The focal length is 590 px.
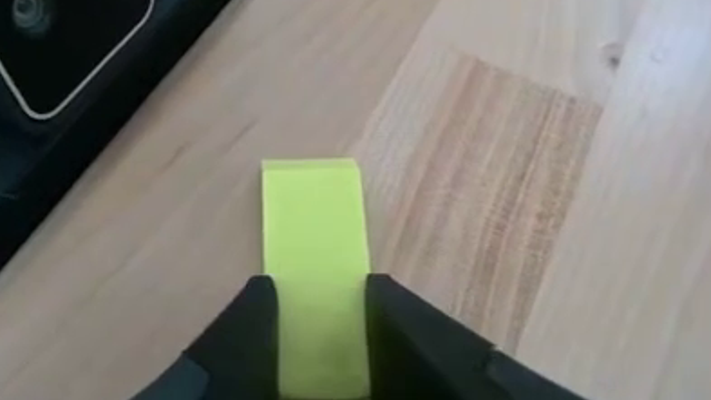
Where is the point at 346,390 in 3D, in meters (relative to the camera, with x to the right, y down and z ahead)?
(-0.002, 0.032, 0.099)

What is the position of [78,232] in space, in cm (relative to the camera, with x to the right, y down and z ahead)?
(-5.4, 0.6, 10.8)

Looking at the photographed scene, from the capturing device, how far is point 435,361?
7.5 cm

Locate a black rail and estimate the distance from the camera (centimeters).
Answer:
(40, 154), 11.1 centimeters

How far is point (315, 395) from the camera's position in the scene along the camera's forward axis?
0.097 m

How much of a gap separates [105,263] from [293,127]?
4.8 cm

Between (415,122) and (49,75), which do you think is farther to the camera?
(415,122)

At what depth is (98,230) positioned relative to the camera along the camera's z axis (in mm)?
108

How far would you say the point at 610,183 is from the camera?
12.7 centimetres

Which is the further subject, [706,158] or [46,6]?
[706,158]

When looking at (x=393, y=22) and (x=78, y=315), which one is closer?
(x=78, y=315)

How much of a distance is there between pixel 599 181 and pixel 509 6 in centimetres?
5.1

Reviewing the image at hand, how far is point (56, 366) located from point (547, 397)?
0.257 feet

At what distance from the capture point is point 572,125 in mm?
133

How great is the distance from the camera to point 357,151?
12.4cm

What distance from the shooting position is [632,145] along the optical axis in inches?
5.20

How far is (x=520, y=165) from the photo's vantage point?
12.7 centimetres

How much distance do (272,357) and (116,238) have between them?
0.044 meters
